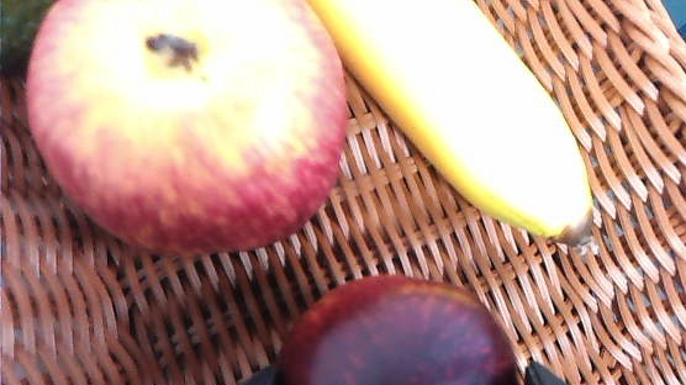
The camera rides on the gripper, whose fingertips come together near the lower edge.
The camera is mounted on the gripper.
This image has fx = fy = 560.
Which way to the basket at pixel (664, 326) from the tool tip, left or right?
From what I can see, right.
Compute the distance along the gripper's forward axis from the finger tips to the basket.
Looks like 3.9 centimetres.
